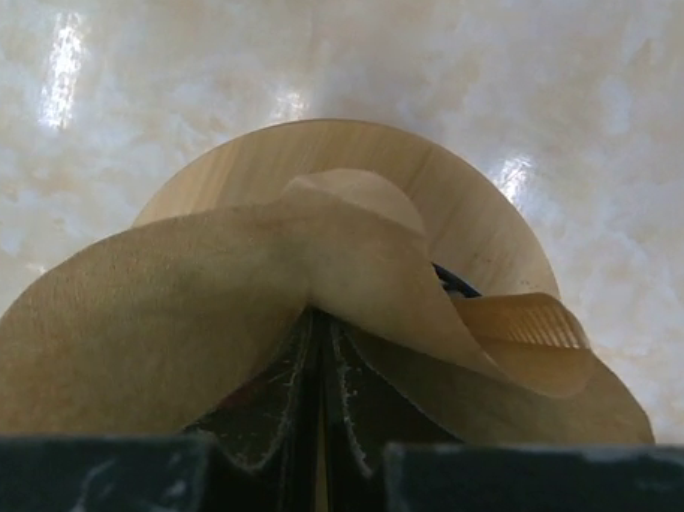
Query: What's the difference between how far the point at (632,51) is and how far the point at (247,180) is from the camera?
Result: 104 millimetres
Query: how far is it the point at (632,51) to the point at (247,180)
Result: 198 millimetres
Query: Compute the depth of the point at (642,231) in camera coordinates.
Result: 279 millimetres
